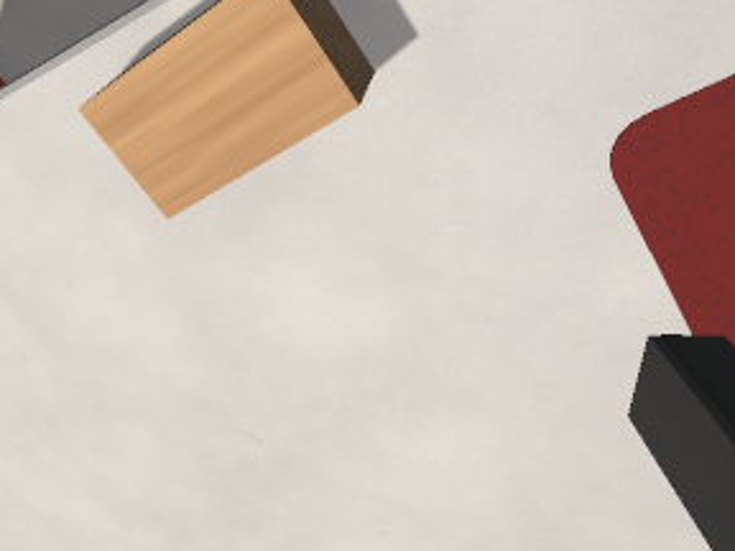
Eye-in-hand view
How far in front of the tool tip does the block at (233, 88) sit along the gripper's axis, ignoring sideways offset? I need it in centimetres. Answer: 7.2 cm more.
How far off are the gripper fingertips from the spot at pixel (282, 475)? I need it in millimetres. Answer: The fingertips are 156 mm from the spot at pixel (282, 475).
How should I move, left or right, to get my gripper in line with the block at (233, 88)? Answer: Left for the block at (233, 88).
